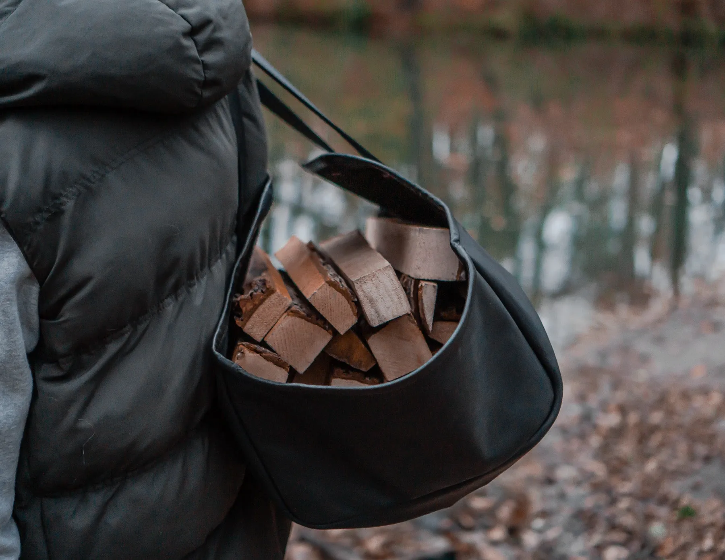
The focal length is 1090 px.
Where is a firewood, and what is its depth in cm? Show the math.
Pixel: (415, 249)
Edges: (366, 226), (465, 271)
Size in the image = sqrt((465 - 366)^2 + (271 - 226)^2) = 109 px
Real size ≈ 11.9 cm
Distance from the camera = focal length * real size / size in the image = 1090 * 11.9 / 109 = 119.0 cm
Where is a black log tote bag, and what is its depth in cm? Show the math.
Pixel: (409, 411)
Edges: (365, 150), (402, 519)
Size in the image = sqrt((402 - 365)^2 + (519 - 150)^2) = 371 px
Real size ≈ 37.6 cm
Distance from the camera = focal length * real size / size in the image = 1090 * 37.6 / 371 = 110.5 cm
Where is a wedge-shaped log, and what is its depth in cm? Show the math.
Pixel: (367, 277)
Edges: (337, 236), (397, 317)
Size in the image = sqrt((397 - 337)^2 + (317 - 236)^2) = 101 px
Real size ≈ 10.8 cm
Distance from the camera = focal length * real size / size in the image = 1090 * 10.8 / 101 = 116.6 cm
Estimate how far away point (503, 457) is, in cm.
111.8
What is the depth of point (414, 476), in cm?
110.0
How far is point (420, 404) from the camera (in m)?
1.06
